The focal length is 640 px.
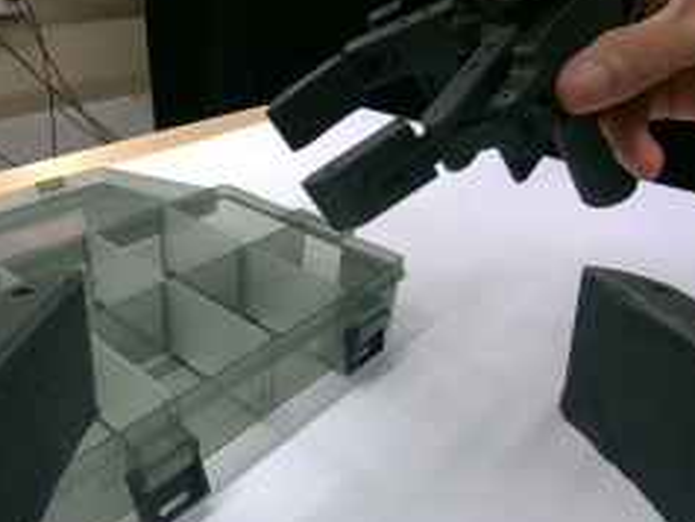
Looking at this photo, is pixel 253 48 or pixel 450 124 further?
pixel 253 48

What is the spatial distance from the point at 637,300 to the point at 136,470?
0.553 ft

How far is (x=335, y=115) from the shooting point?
278mm

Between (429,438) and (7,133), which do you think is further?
(7,133)

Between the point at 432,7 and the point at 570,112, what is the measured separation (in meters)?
0.078

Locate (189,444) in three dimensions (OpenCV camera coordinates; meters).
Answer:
(-0.054, 0.062, 0.212)

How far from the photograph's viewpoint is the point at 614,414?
0.085 metres

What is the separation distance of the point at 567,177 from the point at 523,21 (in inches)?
15.24

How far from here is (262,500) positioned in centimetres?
22.9

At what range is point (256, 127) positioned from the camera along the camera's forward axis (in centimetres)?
64.2

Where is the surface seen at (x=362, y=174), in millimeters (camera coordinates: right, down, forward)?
(4, -28, 205)

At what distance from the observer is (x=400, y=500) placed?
9.32 inches

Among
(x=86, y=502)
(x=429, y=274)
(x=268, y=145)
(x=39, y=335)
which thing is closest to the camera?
(x=39, y=335)

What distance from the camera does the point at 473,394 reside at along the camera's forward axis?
296 mm

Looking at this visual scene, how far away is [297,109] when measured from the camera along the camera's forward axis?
0.273 metres

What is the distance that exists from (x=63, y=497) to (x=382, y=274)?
6.38 inches

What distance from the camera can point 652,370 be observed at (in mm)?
77

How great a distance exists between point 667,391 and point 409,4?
231 millimetres

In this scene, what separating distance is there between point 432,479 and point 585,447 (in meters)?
0.069

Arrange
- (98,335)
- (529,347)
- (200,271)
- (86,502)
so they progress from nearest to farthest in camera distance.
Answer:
(86,502) → (98,335) → (200,271) → (529,347)

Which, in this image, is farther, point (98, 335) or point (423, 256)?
point (423, 256)

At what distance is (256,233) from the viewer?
35.7 centimetres

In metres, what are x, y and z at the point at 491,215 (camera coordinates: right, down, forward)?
(0.105, -0.034, 0.489)
